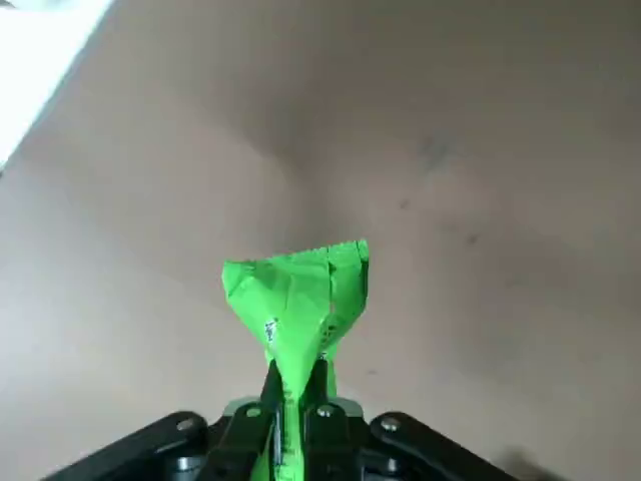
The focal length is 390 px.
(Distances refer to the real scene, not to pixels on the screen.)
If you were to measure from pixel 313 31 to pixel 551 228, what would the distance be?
0.228 metres

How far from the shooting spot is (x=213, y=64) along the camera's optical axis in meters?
0.287

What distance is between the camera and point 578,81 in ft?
0.938

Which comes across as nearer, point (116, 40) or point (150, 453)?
point (150, 453)

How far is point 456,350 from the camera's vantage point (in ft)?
0.913

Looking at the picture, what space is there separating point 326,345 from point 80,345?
0.234 metres

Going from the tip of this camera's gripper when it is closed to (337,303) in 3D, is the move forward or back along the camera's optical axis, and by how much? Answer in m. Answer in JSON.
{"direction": "back", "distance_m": 0.025}

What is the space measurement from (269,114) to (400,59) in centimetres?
10.5

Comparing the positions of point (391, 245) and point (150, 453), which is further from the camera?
point (391, 245)

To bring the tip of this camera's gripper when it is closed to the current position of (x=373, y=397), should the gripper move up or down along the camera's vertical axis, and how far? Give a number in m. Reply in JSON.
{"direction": "down", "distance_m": 0.057}

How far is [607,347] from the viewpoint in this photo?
0.278 metres

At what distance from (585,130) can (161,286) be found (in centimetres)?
33.1

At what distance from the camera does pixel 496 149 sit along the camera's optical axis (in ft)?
0.932

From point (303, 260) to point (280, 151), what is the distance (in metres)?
0.162

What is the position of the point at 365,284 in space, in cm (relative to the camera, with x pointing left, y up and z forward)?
(-1.6, -1.5, 14.1)

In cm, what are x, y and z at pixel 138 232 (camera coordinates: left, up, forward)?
(13.3, 0.7, 28.2)

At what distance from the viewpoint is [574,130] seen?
0.284 meters

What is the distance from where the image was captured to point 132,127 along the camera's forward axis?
28.5cm

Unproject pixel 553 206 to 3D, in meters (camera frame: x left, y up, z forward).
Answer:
(-0.170, 0.026, 0.282)

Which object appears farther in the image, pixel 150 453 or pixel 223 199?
pixel 223 199

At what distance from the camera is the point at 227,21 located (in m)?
0.288

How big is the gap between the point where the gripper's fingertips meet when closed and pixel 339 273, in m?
0.050

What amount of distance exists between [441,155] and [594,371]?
191mm

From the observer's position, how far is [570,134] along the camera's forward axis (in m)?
0.284

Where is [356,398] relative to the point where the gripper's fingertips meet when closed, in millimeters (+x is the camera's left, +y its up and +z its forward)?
(-33, -57, 122)
